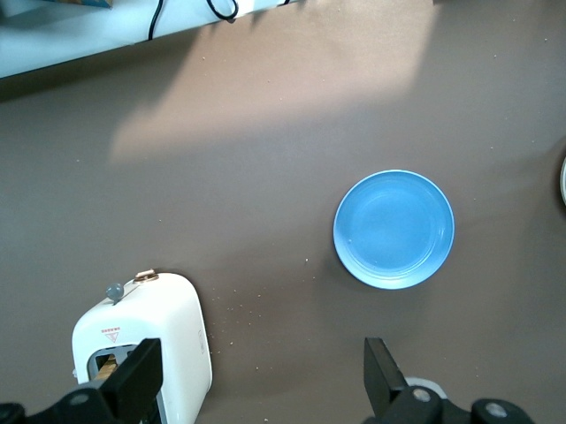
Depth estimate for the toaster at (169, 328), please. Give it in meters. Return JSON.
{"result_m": 0.449}
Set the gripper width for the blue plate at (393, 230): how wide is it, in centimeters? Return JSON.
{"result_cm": 19.8}
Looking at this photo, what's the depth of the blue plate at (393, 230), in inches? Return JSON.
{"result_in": 22.7}
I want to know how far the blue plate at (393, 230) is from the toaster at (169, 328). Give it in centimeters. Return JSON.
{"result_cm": 38.0}
